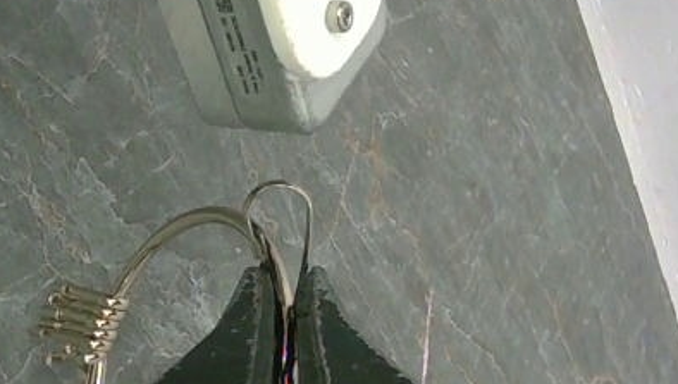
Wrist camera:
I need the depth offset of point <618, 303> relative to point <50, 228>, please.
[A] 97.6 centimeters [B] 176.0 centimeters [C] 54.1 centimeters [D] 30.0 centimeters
D
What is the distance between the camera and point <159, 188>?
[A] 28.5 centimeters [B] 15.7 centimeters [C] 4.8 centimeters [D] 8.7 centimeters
A
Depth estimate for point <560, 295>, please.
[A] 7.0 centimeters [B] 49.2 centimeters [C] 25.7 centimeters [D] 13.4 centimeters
B
